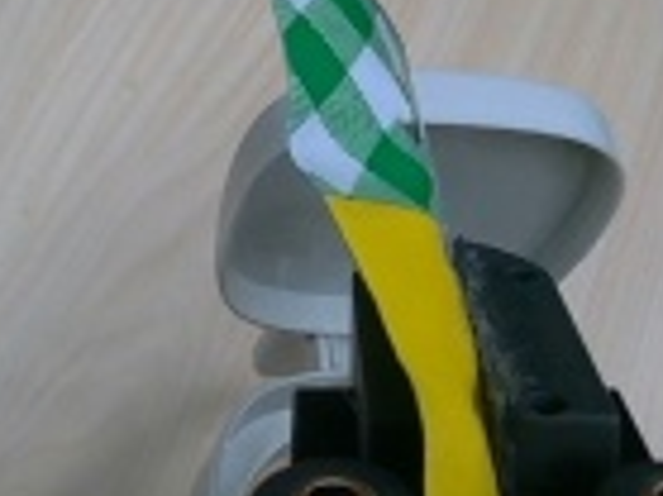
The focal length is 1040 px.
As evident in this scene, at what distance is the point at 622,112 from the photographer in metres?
0.427

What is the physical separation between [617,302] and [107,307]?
0.184 metres

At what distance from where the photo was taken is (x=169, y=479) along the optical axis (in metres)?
0.313

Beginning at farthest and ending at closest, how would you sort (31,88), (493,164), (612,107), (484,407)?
(612,107), (31,88), (493,164), (484,407)

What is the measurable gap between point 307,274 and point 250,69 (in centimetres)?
19.1

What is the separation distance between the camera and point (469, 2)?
43.6 centimetres

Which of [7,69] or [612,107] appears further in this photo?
[612,107]

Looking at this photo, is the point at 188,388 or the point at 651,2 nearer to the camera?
the point at 188,388

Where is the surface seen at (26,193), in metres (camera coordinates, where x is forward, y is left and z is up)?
(0.348, 0.102, 0.018)

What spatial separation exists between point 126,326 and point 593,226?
0.178 metres

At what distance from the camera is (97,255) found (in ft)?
1.125

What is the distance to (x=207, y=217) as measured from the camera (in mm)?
359

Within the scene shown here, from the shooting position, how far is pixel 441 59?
0.418 metres

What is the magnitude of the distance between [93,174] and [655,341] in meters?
0.211

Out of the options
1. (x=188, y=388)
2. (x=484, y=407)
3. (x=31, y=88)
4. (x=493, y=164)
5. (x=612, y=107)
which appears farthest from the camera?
(x=612, y=107)

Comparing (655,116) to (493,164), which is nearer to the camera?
(493,164)

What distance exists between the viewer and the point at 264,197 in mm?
188

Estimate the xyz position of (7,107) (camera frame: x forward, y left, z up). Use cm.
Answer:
(36.2, 11.3, 4.9)

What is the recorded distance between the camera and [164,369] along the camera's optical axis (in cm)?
32.9

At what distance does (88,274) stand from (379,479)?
278mm

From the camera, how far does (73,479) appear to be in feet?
1.005

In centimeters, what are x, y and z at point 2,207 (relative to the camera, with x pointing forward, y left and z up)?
(34.3, 10.8, 1.3)
